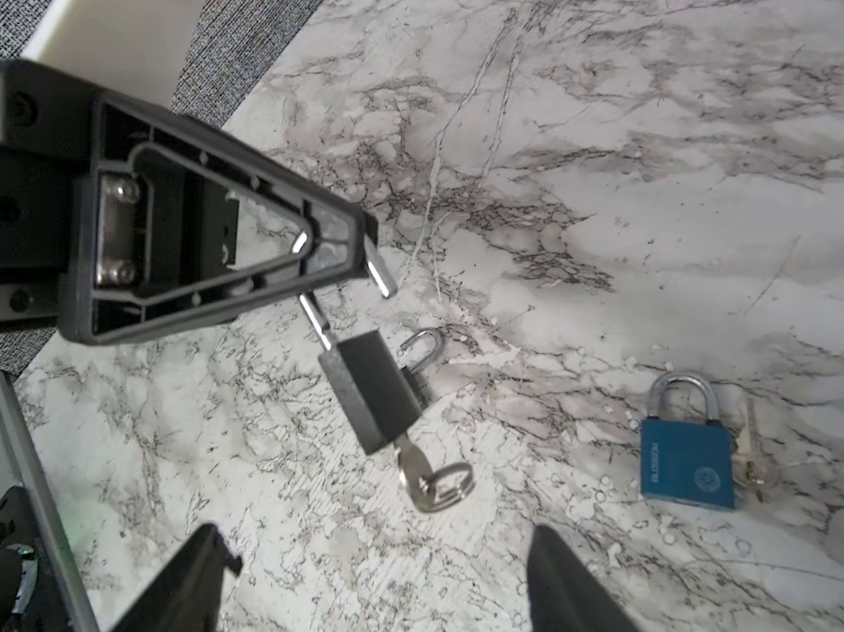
Operator: Where in the image do you see the marble table, and how far from the camera (in millimetres)? If it isn't there, say 'skip'.
Robot: (681, 162), 322 mm
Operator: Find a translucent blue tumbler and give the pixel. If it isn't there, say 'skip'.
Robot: skip
Operator: Find the depth of the small black padlock at (370, 387). Tell me briefly. If it isn't there, say 'skip'.
Robot: Roughly 126 mm from the viewpoint.
Operator: Locate the blue padlock with one point. If it isn't there, say 'skip'.
Robot: (684, 454)
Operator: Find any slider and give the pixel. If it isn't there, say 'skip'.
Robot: skip
